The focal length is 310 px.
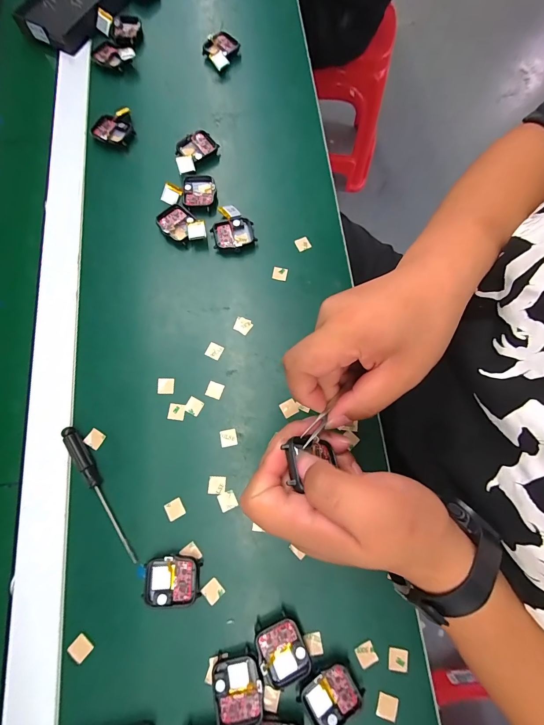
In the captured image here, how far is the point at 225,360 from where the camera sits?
12.78 inches

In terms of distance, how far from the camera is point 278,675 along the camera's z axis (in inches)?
9.82

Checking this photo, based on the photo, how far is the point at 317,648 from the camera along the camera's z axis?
26.1 cm

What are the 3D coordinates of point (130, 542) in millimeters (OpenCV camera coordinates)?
(-124, 158, 275)

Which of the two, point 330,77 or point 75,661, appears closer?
point 75,661

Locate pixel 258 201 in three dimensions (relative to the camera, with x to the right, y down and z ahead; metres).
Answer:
(-0.016, -0.194, 0.379)

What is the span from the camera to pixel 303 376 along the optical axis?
0.618ft

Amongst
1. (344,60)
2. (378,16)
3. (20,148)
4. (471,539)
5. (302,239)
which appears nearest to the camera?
(471,539)

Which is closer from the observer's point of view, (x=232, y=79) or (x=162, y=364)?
(x=162, y=364)

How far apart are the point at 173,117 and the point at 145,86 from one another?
70mm

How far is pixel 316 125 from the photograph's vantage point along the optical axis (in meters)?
0.406

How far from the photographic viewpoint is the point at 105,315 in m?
0.330

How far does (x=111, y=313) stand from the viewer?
0.333 meters

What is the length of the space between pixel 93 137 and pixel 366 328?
1.389ft

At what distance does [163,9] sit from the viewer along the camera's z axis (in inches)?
18.21

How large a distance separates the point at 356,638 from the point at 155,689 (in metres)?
0.168

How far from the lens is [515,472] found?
0.205m

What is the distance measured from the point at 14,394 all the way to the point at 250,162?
0.377 metres

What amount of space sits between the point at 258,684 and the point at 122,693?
0.108m

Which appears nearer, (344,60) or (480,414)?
(480,414)

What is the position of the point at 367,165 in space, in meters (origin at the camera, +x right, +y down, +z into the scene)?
(0.356, -0.735, 1.173)

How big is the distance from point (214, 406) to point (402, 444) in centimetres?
18.9

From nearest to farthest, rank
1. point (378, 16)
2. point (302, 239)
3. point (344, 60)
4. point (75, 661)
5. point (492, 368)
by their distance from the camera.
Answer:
1. point (492, 368)
2. point (75, 661)
3. point (302, 239)
4. point (378, 16)
5. point (344, 60)
